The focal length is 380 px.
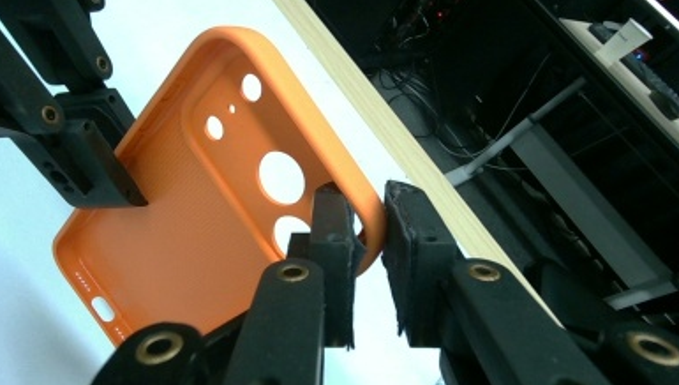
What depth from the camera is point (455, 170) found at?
1703 millimetres

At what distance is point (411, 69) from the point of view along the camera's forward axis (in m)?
2.032

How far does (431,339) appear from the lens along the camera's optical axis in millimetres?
80

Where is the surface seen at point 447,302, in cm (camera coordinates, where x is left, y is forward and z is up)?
(-2.1, 7.3, -2.1)

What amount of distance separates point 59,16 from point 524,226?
195.5cm

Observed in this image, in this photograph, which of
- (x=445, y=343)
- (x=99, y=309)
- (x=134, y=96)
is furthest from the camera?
(x=134, y=96)

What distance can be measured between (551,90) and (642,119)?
2.735 feet

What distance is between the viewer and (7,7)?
0.363ft

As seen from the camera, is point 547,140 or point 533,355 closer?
point 533,355

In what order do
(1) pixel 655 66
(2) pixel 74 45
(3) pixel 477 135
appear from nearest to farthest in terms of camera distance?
(2) pixel 74 45 < (1) pixel 655 66 < (3) pixel 477 135

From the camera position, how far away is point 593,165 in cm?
159.4

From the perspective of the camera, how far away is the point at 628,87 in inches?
38.28

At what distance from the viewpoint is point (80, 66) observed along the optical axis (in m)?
0.122

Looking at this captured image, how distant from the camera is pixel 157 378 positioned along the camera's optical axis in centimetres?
4.9

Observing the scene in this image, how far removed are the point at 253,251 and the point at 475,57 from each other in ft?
6.330

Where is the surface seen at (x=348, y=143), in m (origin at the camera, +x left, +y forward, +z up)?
(-0.009, 0.401, 0.051)

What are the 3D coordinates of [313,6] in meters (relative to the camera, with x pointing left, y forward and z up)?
(0.108, 1.545, 0.758)

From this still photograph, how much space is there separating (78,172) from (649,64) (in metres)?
1.738

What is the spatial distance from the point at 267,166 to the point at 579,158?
161.4 centimetres

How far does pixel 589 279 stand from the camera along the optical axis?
69.68 inches

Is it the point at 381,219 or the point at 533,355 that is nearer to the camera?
the point at 533,355

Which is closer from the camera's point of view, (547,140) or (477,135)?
(547,140)

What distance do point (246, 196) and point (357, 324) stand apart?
201 millimetres
